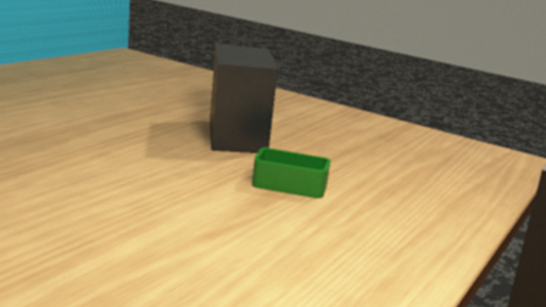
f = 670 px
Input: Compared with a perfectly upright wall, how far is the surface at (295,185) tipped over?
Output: ~0 deg.
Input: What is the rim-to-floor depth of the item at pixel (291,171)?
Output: ~31 millimetres.
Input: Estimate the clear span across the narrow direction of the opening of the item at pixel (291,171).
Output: ~44 millimetres.
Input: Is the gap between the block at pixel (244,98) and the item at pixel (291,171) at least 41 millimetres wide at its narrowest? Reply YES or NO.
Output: YES.
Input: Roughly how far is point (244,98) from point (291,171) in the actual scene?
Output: ~152 millimetres.
